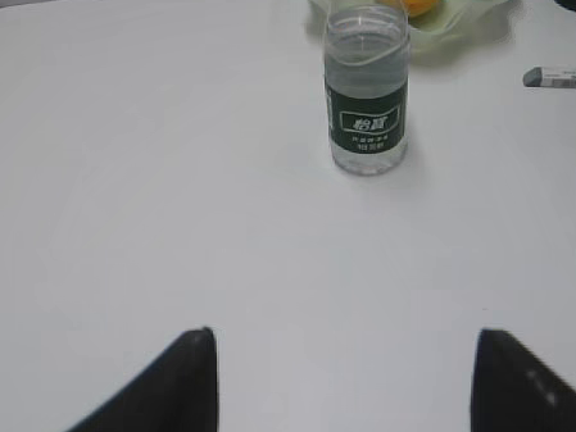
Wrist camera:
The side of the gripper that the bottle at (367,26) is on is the right.
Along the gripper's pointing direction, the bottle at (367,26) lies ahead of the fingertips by 12 inches.
